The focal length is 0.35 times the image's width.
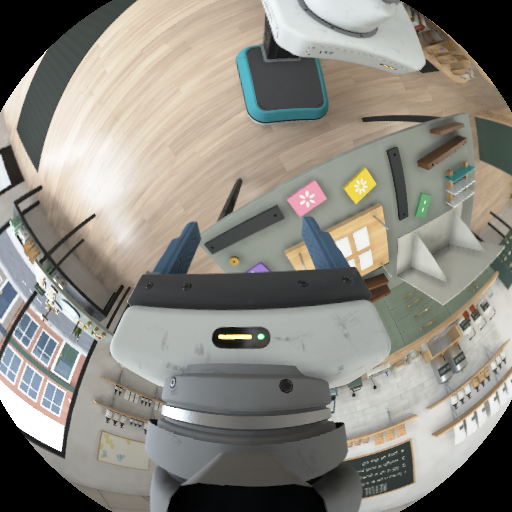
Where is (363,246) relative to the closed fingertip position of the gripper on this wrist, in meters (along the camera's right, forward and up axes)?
(0.314, 0.282, 0.001)

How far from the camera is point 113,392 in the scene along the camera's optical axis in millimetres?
1198

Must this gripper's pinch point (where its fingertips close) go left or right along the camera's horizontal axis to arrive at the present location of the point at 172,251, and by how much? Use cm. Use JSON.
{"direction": "left", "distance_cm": 5.4}

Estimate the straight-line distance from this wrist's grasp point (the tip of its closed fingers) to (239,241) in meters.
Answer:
0.310

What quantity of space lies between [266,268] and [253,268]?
0.124ft

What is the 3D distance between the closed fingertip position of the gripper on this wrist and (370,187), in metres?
0.380

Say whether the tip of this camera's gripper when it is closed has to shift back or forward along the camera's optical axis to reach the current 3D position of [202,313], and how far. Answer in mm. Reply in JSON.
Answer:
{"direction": "back", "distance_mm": 100}

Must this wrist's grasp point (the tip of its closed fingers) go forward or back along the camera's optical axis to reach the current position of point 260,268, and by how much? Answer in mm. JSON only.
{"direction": "forward", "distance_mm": 350}

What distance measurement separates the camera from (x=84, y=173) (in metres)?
0.955

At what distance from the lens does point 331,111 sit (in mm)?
813

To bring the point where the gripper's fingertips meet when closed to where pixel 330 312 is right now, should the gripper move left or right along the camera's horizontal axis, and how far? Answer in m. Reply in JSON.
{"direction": "right", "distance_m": 0.033}

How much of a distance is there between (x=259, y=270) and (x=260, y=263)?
2.6 cm

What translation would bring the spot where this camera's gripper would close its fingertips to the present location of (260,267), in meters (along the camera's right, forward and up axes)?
(0.018, 0.347, -0.060)

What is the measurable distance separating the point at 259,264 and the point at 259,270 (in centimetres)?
2.3

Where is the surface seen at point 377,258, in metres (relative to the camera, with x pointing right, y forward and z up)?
(0.389, 0.474, -0.008)

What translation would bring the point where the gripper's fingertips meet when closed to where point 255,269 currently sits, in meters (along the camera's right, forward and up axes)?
(0.004, 0.352, -0.066)

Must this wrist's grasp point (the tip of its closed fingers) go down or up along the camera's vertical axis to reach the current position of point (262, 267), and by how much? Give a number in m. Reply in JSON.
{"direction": "down", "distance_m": 0.060}

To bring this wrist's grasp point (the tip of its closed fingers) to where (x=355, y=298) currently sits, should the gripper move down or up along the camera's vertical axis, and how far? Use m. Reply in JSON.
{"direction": "down", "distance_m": 0.044}

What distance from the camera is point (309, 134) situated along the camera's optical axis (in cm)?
92.9

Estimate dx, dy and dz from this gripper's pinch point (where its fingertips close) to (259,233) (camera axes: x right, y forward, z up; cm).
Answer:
(1.4, 29.2, 3.2)
